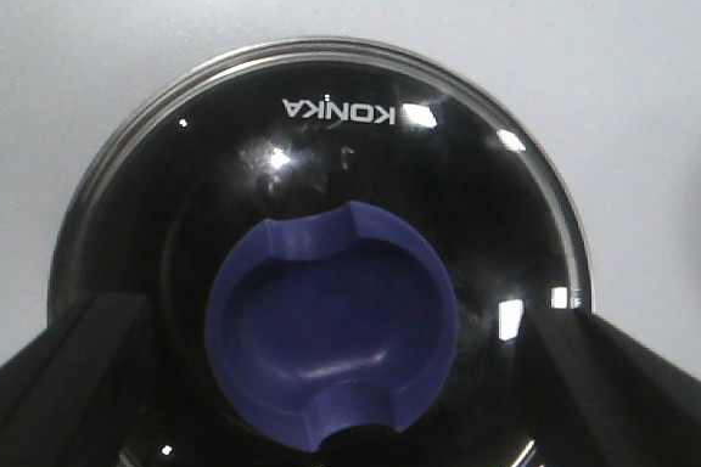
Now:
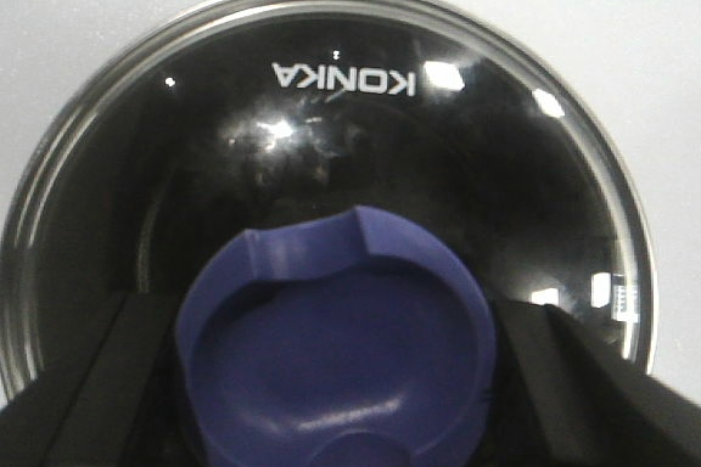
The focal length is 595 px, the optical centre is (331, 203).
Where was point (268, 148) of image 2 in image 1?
[278, 164]
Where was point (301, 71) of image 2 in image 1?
[305, 105]
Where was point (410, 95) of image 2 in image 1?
[391, 124]
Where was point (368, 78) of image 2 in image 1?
[357, 111]
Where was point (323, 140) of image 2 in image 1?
[322, 158]
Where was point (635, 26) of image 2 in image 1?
[584, 71]
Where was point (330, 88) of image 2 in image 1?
[328, 118]
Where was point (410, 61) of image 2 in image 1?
[391, 98]
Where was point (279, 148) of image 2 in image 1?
[287, 164]
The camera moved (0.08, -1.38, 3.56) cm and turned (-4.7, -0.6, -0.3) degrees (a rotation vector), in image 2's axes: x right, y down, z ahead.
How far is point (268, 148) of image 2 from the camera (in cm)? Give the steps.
In image 1: (278, 164)
Lens distortion: small
Corrected for the turn = (278, 164) rotated by (4.7, 0.6, 0.3) degrees = (284, 114)
Disparity in y = 114 - 148 = -34 px
Pixels from centre = 114 - 203 = -89 px
Depth = (focal length · move down - pixels from centre · move ahead) / disparity = (595 · (-1.38) - (-89) · 3.56) / (-34) = (-821.1 - (-316.84)) / (-34) = -504.26 / (-34) = 14.8 cm
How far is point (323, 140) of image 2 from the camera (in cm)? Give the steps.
In image 1: (322, 158)
Lens distortion: small
Corrected for the turn = (322, 158) rotated by (4.7, 0.6, 0.3) degrees = (329, 108)
Disparity in y = 108 - 140 = -32 px
Pixels from centre = 108 - 203 = -95 px
Depth = (focal length · move down - pixels from centre · move ahead) / disparity = (595 · (-1.38) - (-95) · 3.56) / (-32) = (-821.1 - (-338.2)) / (-32) = -482.9 / (-32) = 15.1 cm
